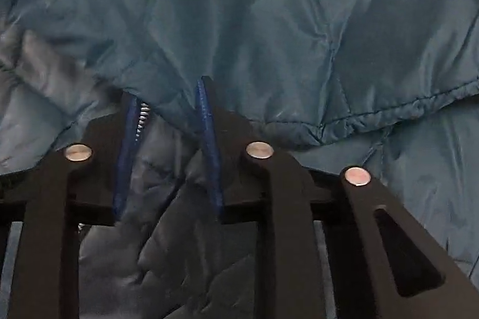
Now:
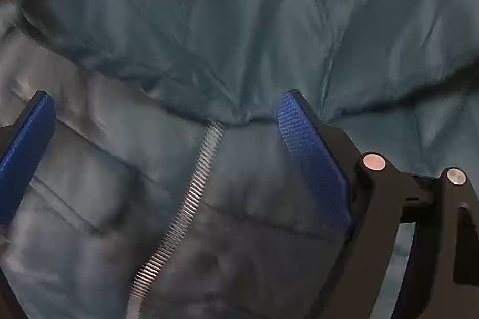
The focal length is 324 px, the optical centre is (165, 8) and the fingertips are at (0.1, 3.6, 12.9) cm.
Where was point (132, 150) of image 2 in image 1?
[71, 101]
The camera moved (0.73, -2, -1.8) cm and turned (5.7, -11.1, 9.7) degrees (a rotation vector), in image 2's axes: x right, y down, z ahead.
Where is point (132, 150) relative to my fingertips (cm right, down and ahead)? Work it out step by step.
In image 1: (71, 101)
Lens distortion: too large to triangulate
Depth ≈ 18.7 cm
Right of the camera ≈ -2.1 cm
Down from the camera ≈ 8.8 cm
Offset = (right, down, depth) - fingertips = (-2.1, 8.8, 18.7) - (0.1, 3.6, 12.9) = (-2.2, 5.2, 5.8) cm
Between the fingers? no
